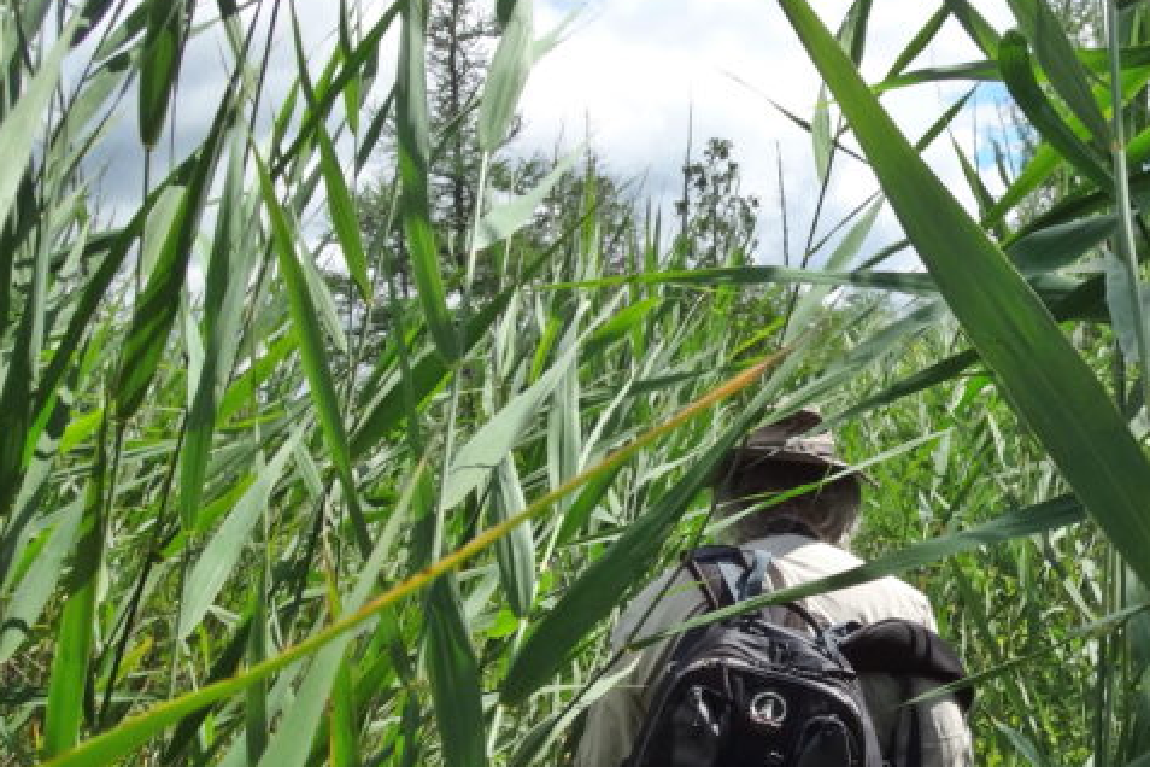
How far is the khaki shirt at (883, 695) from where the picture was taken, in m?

about 2.980 metres

